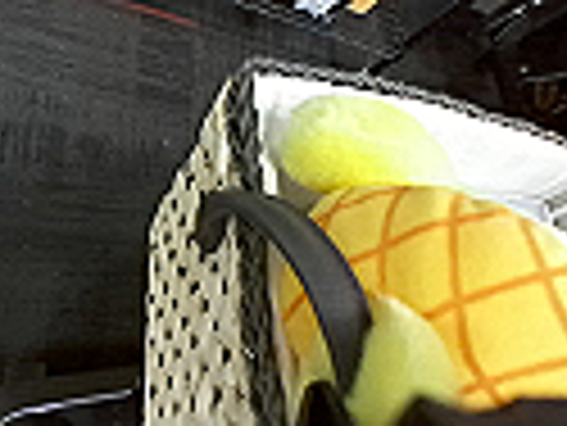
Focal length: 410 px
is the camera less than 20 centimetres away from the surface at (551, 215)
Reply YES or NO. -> NO.
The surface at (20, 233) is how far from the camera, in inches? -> That's 27.1 inches.
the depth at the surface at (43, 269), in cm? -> About 69.1 centimetres.
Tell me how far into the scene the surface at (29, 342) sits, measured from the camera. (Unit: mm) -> The surface at (29, 342) sits about 656 millimetres away.
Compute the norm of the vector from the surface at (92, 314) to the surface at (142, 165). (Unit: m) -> I'd say 0.304 metres.
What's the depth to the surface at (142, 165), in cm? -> Somewhere near 82.3 centimetres.
